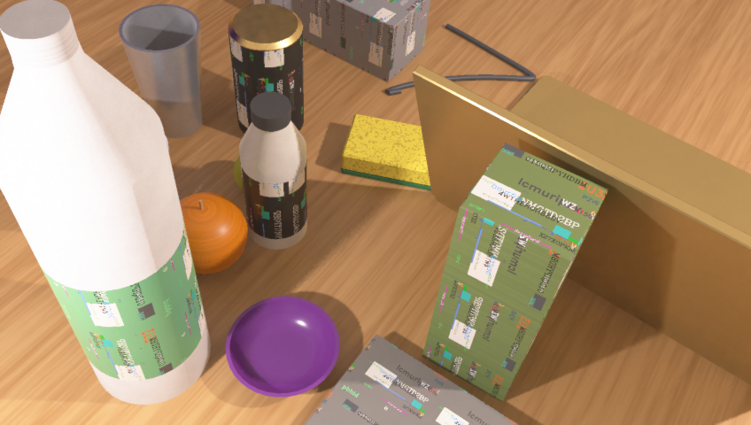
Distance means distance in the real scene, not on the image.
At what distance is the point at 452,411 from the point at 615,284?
17.0cm

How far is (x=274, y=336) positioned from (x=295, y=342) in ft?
0.057

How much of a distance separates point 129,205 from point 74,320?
0.121 m

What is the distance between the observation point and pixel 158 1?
2.776 ft

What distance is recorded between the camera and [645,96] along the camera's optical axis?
79.8 centimetres

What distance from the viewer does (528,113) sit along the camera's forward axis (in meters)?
0.749

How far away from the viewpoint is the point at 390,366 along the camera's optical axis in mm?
552

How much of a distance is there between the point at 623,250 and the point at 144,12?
0.461 meters

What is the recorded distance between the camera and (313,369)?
556mm

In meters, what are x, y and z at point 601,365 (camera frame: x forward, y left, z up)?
(0.583, -0.183, -0.124)

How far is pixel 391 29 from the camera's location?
0.730m

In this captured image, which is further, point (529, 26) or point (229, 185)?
point (529, 26)

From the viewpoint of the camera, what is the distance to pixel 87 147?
1.143 ft

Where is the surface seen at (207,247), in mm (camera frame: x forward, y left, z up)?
(569, 133, -28)

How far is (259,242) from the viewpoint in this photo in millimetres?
630

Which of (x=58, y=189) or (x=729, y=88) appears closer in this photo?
(x=58, y=189)

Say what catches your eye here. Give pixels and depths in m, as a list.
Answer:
- bowl [282,346]: 0.569 m
- laptop [636,220]: 0.468 m

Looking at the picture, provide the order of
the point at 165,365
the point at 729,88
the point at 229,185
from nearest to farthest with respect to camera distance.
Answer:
the point at 165,365 < the point at 229,185 < the point at 729,88
